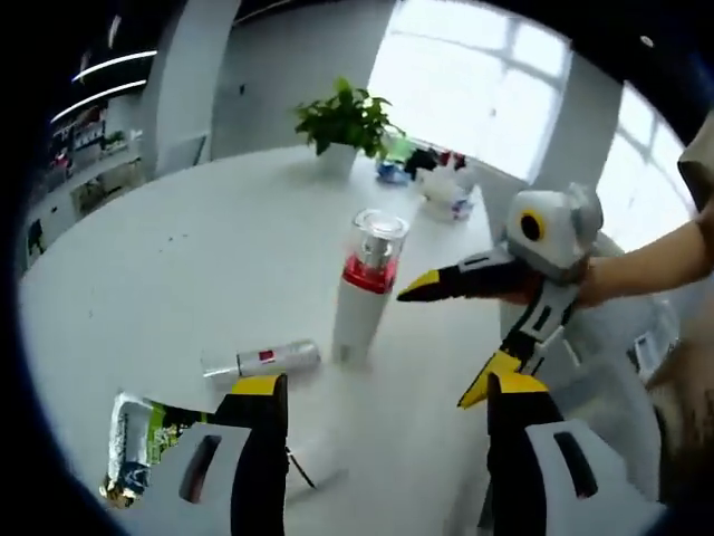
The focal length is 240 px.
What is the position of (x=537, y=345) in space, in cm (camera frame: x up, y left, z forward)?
(-5.0, -11.2, 13.7)

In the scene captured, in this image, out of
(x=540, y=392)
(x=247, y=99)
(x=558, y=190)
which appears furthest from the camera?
(x=247, y=99)

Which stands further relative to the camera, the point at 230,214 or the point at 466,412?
the point at 230,214

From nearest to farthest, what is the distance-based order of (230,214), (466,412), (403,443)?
(403,443), (466,412), (230,214)

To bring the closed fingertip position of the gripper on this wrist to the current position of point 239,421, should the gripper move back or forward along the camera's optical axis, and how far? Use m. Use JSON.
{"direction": "back", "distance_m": 0.061}

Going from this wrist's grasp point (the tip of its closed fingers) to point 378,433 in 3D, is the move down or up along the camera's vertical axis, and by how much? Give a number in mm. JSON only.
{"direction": "down", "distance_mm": 103}

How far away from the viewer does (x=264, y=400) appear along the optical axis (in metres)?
0.08

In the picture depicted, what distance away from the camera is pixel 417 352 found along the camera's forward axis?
0.29 meters

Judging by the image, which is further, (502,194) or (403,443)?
(502,194)

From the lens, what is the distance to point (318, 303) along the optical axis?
0.31m

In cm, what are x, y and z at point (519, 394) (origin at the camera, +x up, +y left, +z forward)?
(-5.1, -5.9, 7.8)

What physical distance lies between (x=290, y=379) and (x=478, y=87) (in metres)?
2.35

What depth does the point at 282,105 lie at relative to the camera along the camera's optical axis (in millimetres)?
1906

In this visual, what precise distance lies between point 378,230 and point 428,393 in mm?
192

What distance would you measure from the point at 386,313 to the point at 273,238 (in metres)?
0.25

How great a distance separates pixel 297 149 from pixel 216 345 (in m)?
1.30

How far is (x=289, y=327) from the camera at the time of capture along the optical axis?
267 mm

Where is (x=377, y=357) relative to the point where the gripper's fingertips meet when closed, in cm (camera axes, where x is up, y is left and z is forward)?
(-4.7, 0.1, 14.3)

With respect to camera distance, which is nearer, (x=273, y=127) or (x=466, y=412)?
(x=466, y=412)

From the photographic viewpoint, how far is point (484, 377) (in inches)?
5.47

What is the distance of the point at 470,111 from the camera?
1.61 meters

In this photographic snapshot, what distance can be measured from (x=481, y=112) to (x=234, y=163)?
1962mm

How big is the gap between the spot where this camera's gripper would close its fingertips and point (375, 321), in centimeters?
7.4

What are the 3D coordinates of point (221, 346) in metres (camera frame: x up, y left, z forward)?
(-0.082, 0.181, 0.216)

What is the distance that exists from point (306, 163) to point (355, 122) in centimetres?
32.5

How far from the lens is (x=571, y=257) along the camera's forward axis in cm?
14.0

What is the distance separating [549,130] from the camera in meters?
1.35
